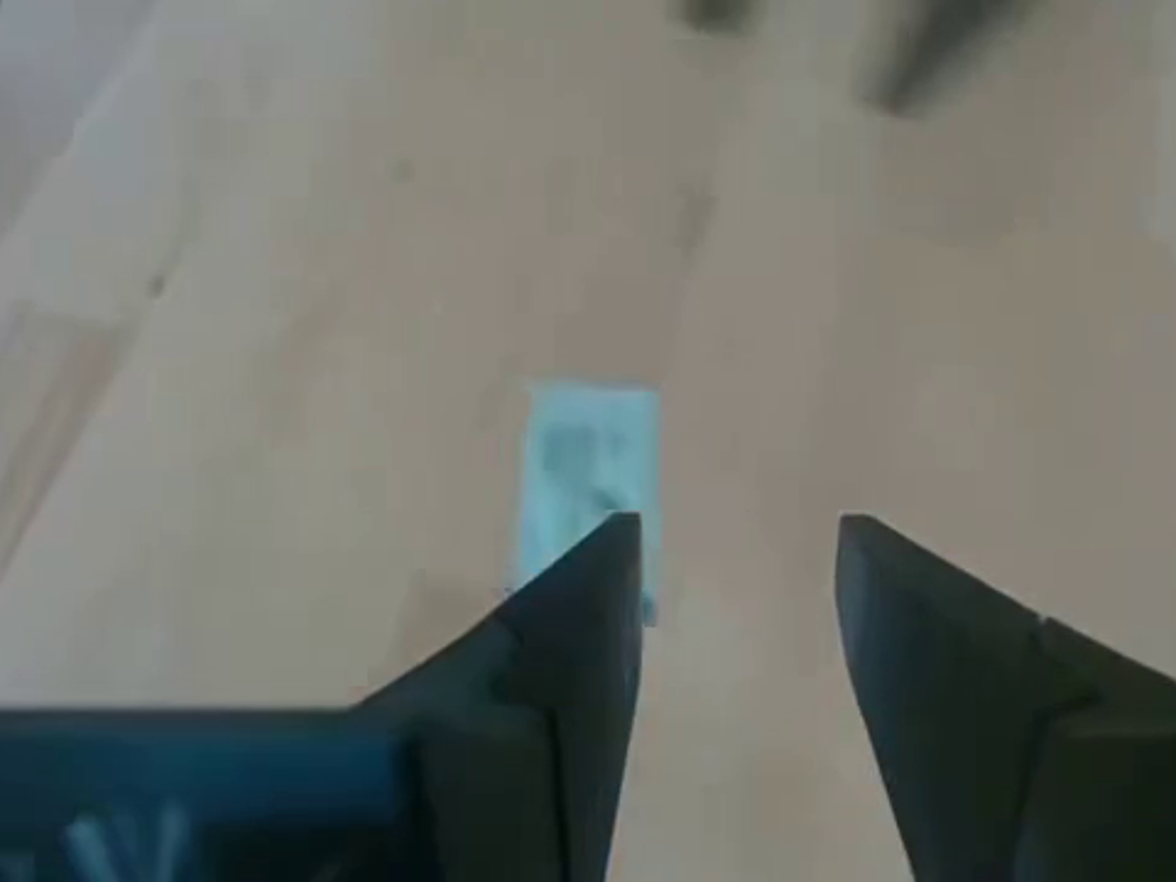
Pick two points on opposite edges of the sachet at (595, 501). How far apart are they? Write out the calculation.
True size ≈ 3.7 cm
Endpoints: (521, 495), (658, 507)
Size in pixels = sqrt((658 - 521)^2 + (507 - 495)^2) = 138 px
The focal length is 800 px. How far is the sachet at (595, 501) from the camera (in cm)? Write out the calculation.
Distance from the camera = focal length * true size / size in pixels = 800 * 3.7 / 138 = 21.4 cm
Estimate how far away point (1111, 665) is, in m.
0.067
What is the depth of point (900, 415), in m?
0.231
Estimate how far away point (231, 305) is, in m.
0.224
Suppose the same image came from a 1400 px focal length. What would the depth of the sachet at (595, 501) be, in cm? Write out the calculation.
Distance from the camera = focal length * true size / size in pixels = 1400 * 3.7 / 138 = 37.5 cm
